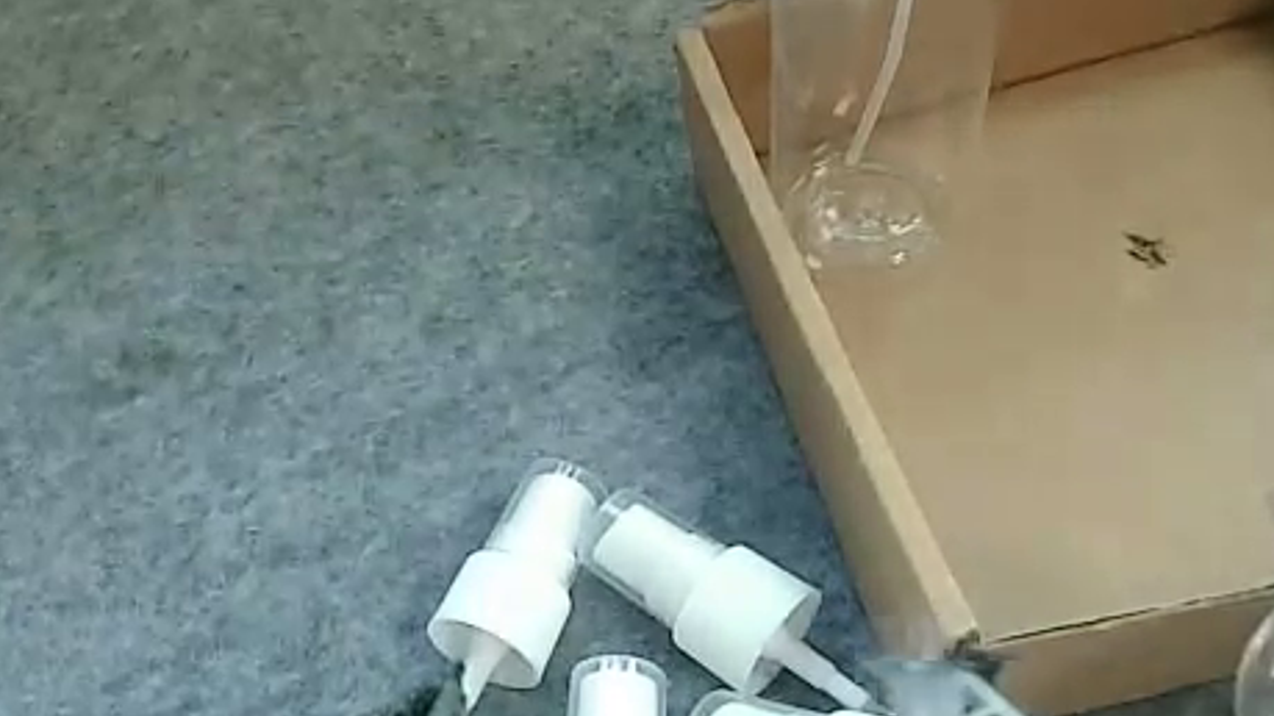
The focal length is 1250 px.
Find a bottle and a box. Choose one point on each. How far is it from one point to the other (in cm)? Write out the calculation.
Bottle: pixel (884, 34), depth: about 22.3 cm
Box: pixel (1050, 417), depth: about 24.5 cm
Gap in the image plane: about 7.7 cm
Depth gap = 24.5 - 22.3 = 2.2 cm
Straight-line distance = sqrt(gap in the image plane^2 + depth gap^2) = sqrt(7.7^2 + 2.2^2) = 8.0 cm
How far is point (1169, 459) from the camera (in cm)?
23.6
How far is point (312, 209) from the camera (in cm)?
31.5
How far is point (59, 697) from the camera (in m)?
0.254
